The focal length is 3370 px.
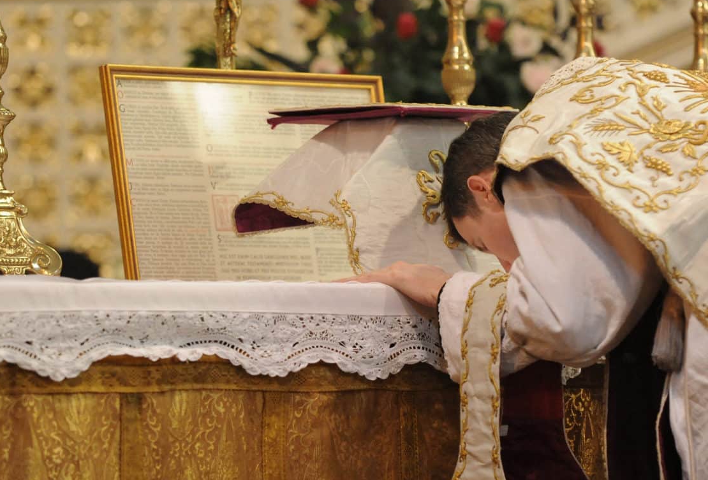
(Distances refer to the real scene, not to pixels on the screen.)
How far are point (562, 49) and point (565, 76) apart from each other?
748cm

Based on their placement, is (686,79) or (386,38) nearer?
(686,79)

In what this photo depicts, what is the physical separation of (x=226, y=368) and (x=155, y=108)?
121 centimetres

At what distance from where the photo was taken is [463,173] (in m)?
5.97

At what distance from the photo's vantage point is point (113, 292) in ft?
17.0

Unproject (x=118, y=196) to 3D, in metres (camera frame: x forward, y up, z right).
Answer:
(6.18, 0.08, -0.43)

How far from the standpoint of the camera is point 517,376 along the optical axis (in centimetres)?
572

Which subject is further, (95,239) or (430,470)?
(95,239)

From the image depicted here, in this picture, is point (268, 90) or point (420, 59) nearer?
point (268, 90)

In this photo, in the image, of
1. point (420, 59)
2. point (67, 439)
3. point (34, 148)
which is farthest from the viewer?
point (34, 148)

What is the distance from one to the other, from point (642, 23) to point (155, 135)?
7295mm

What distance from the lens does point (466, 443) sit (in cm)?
550

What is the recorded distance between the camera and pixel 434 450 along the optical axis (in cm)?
571

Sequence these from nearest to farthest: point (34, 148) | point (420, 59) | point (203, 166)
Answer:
1. point (203, 166)
2. point (420, 59)
3. point (34, 148)

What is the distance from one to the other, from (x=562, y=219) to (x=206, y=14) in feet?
26.5

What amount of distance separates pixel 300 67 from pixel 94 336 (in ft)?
14.0

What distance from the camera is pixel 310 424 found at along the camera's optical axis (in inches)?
216

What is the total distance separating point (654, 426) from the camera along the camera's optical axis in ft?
19.4

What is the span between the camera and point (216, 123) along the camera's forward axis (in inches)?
260

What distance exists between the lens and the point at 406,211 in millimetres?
6198

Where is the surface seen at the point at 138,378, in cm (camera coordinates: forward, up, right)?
(527, -22, -34)

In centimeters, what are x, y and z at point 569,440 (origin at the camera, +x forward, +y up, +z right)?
(591, -35, 38)

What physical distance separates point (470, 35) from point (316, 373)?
4.51m
